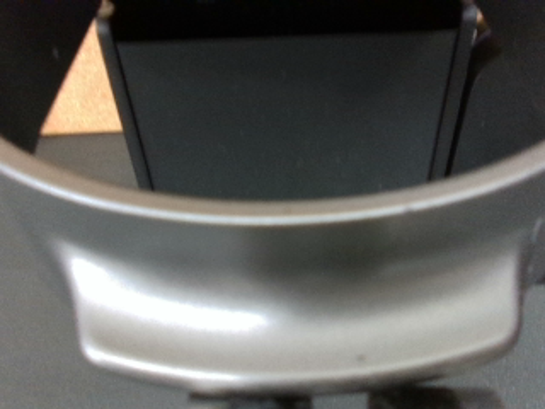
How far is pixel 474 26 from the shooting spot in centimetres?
16.4

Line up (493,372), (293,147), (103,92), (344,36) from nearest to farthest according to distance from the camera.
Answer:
1. (344,36)
2. (293,147)
3. (493,372)
4. (103,92)

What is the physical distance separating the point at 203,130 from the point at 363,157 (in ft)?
0.197

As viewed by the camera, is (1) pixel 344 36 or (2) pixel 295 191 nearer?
(1) pixel 344 36

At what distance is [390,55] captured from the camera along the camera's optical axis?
6.69 inches

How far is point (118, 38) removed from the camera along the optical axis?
0.541 feet

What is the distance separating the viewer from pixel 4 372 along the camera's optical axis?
1.087 ft

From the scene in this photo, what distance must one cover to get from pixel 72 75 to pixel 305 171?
39.4 centimetres

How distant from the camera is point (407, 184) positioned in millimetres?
204

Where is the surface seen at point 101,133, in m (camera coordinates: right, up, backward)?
(-0.189, 0.073, -0.550)

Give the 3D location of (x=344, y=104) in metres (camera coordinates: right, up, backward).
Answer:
(0.022, 0.034, -0.181)

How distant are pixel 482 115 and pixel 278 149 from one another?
7.3 cm

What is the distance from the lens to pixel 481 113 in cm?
18.5

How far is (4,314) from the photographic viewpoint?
36.6cm

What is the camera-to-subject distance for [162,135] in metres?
0.187

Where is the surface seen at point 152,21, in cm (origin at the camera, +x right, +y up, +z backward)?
(-4.0, 5.7, -16.4)

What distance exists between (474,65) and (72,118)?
18.18 inches

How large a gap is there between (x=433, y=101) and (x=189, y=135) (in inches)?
3.40

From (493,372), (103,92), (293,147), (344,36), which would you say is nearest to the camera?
(344,36)

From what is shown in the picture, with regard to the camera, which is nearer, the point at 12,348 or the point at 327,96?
the point at 327,96

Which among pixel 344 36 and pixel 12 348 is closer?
pixel 344 36

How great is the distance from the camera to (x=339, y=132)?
0.188 metres

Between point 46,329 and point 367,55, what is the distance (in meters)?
0.297
